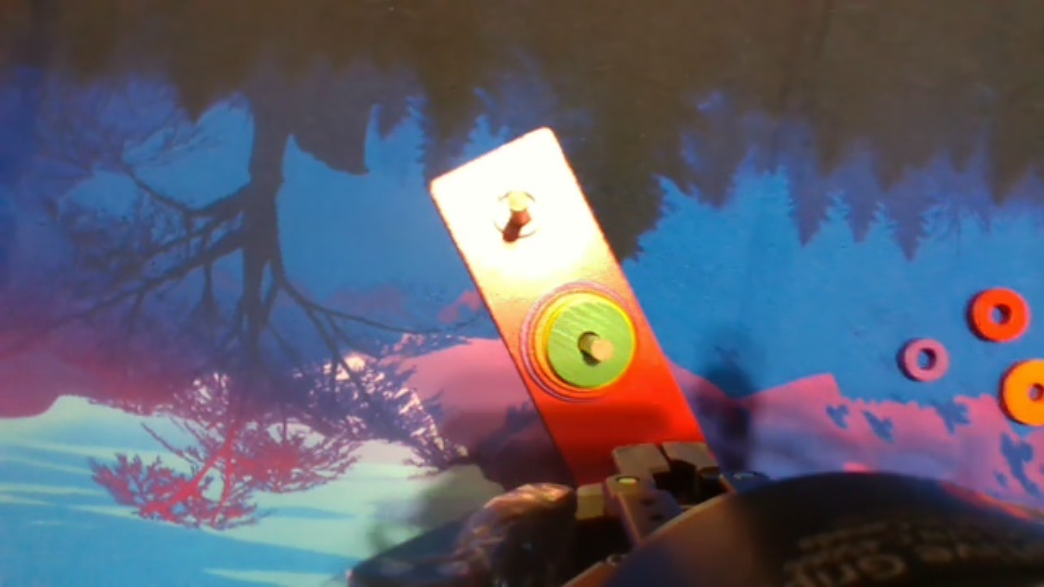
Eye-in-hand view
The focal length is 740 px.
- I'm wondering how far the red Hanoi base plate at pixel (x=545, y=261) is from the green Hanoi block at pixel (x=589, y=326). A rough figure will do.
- Around 0.05 meters.
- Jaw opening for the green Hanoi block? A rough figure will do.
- Around 0.03 meters.
